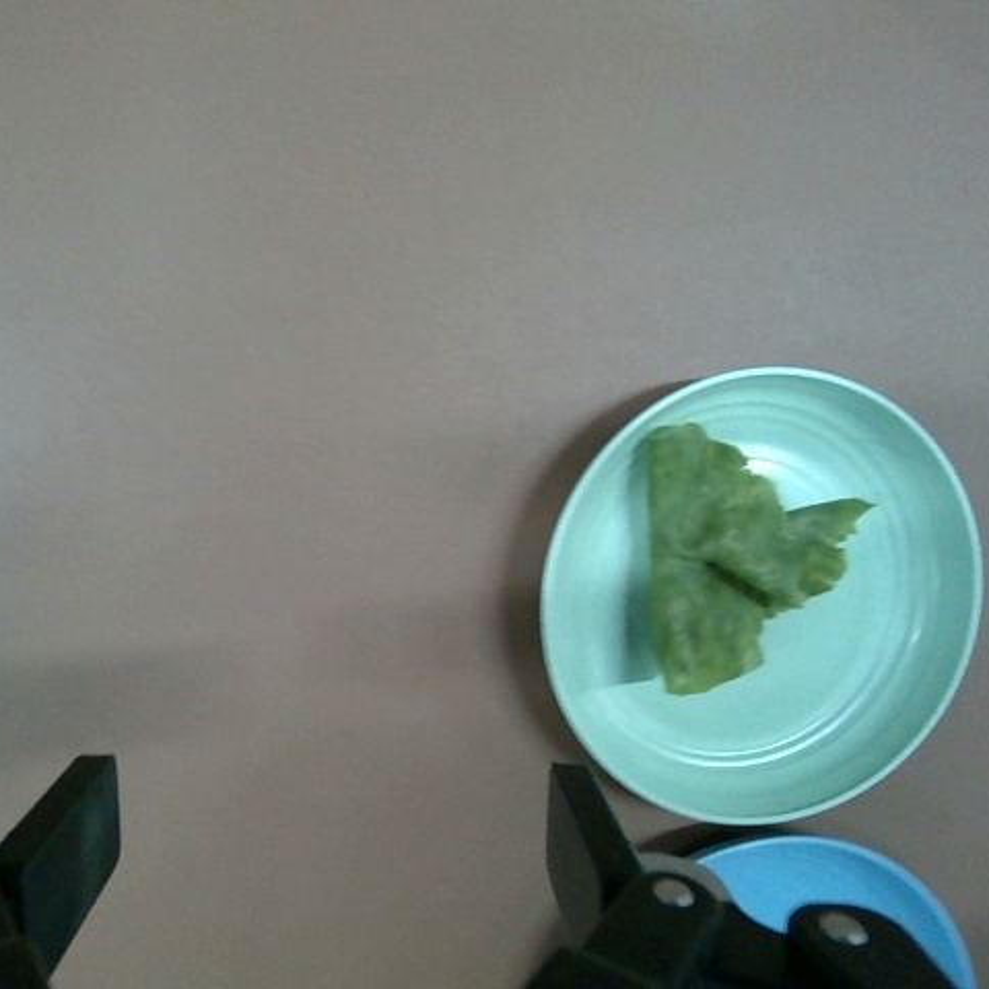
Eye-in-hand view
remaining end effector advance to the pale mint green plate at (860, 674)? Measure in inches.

About 7.9 in

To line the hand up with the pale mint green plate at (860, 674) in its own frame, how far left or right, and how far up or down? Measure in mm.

Right: 231 mm, down: 35 mm

